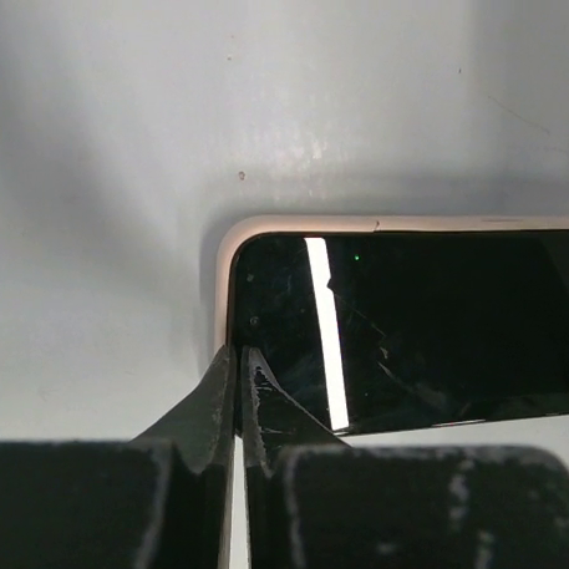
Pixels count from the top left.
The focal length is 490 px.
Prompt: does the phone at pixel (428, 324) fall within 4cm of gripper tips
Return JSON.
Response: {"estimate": false}

